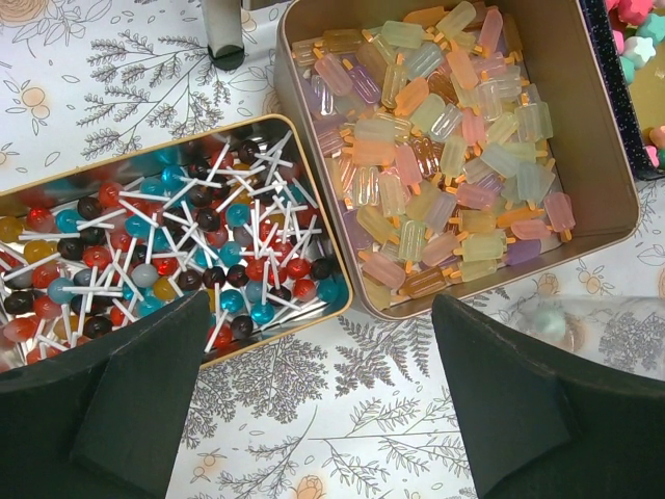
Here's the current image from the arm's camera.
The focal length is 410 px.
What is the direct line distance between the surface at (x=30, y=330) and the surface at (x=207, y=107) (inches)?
Approximately 6.6 inches

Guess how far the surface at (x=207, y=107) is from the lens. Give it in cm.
Approximately 26.1 centimetres

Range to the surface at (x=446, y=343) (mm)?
Approximately 135 millimetres

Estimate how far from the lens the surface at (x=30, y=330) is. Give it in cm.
Approximately 22.9 centimetres

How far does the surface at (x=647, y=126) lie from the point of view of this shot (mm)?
Approximately 311 millimetres

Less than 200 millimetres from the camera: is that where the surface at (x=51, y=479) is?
Yes

